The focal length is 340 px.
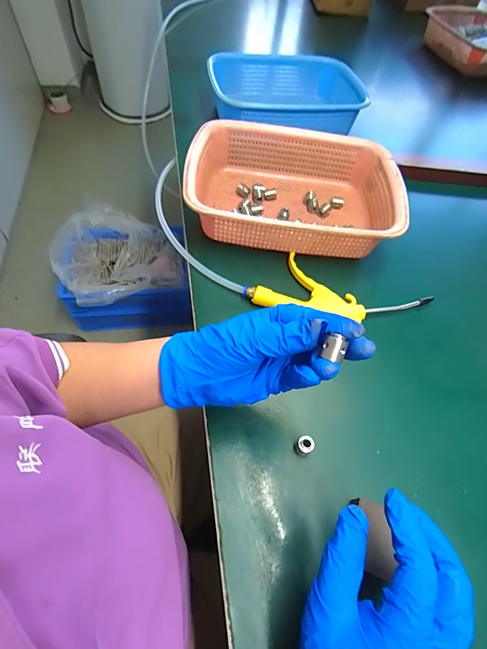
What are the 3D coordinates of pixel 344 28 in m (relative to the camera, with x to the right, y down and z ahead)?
(0.326, -0.955, 1.108)

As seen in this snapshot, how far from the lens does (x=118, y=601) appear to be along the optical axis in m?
0.209

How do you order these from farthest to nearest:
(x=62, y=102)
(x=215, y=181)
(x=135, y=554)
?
(x=62, y=102) > (x=215, y=181) > (x=135, y=554)

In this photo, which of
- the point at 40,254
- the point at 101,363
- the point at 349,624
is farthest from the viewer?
the point at 40,254

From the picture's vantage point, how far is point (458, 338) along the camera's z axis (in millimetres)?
430

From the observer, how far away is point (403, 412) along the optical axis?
1.232 ft

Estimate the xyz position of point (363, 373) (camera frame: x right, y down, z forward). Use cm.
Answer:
(13.8, 5.6, 39.4)

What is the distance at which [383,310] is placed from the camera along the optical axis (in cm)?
43.7

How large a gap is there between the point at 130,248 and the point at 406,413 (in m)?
1.069

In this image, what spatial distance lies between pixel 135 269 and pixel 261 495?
971 millimetres

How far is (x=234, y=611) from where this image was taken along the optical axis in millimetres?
268

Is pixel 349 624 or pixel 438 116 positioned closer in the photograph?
pixel 349 624

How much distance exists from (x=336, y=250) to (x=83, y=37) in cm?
258.2

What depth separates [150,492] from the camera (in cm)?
28.0

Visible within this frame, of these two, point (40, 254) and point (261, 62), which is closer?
point (261, 62)

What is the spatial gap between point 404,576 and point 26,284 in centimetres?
155.6

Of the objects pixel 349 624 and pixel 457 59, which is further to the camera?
pixel 457 59

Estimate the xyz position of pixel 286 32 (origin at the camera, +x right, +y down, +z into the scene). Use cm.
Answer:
(14.9, -100.9, 118.8)

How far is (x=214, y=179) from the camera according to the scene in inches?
21.26

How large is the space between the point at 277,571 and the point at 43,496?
0.644ft

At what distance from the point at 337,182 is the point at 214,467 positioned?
48.1 centimetres

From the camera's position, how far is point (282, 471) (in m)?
0.329

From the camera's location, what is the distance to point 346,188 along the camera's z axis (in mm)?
570
